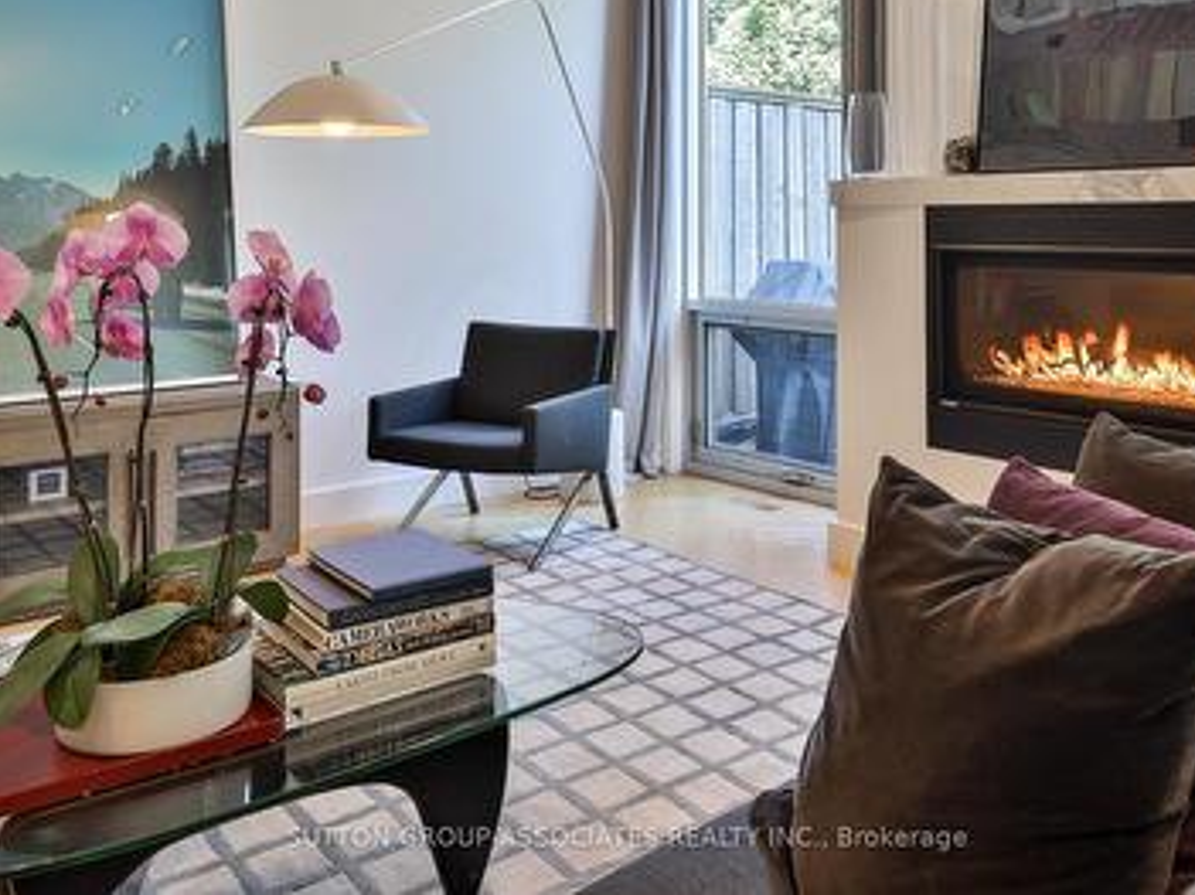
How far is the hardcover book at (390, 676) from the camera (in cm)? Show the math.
Endpoints: (255, 670), (496, 662)
Physical size ≈ 35.7 cm
Size in pixels = √((496 − 255)² + (670 − 662)²) = 241 px
Focal length ≈ 1150 px
Depth = focal length × physical size ÷ size in pixels = 1150 × 35.7 ÷ 241 = 170.4 cm
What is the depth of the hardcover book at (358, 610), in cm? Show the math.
Endpoints: (276, 578), (494, 591)
Physical size ≈ 32.9 cm
Size in pixels = √((494 − 276)² + (591 − 578)²) = 218 px
Depth = focal length × physical size ÷ size in pixels = 1150 × 32.9 ÷ 218 = 173.6 cm
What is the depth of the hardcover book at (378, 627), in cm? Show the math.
Endpoints: (283, 623), (492, 613)
Physical size ≈ 31.2 cm
Size in pixels = √((492 − 283)² + (623 − 613)²) = 209 px
Depth = focal length × physical size ÷ size in pixels = 1150 × 31.2 ÷ 209 = 171.7 cm
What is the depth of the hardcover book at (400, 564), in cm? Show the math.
Endpoints: (309, 554), (492, 574)
Physical size ≈ 29.2 cm
Size in pixels = √((492 − 309)² + (574 − 554)²) = 184 px
Depth = focal length × physical size ÷ size in pixels = 1150 × 29.2 ÷ 184 = 182.5 cm
